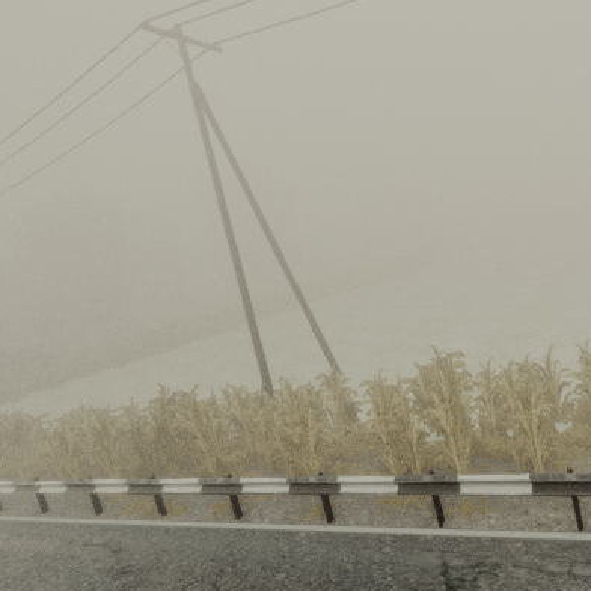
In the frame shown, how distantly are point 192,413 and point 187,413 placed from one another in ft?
1.71

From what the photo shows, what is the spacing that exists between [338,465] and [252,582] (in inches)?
125

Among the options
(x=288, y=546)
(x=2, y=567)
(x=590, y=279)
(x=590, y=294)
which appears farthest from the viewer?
(x=590, y=279)

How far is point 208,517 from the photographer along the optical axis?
968cm

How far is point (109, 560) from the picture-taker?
897 cm

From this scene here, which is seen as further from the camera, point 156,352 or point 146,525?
point 156,352

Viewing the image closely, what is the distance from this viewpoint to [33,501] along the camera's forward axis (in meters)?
13.7

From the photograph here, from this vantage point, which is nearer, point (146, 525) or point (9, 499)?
point (146, 525)

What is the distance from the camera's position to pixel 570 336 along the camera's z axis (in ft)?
54.9

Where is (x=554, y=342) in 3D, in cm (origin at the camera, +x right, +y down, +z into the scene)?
(952, 176, 1656)

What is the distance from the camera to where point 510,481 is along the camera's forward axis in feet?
20.6

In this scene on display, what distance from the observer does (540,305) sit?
2310 cm

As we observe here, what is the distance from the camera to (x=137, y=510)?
10981 millimetres

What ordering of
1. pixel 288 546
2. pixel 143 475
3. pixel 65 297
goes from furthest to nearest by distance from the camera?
pixel 65 297
pixel 143 475
pixel 288 546

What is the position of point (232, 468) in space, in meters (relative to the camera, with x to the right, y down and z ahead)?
(-1.42, 4.18, 11.91)

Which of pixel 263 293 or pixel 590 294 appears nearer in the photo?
pixel 590 294

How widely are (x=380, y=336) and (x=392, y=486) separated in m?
18.5
